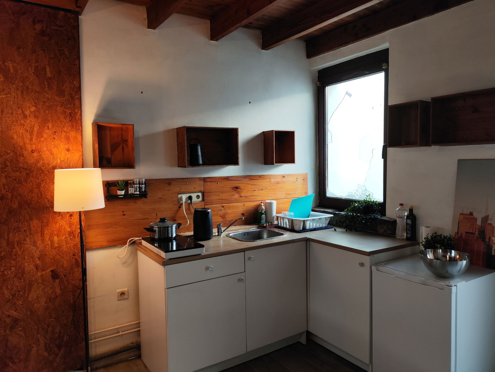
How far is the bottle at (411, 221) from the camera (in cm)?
267.7
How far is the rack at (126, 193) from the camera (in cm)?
260.1
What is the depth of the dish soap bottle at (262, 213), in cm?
340.1
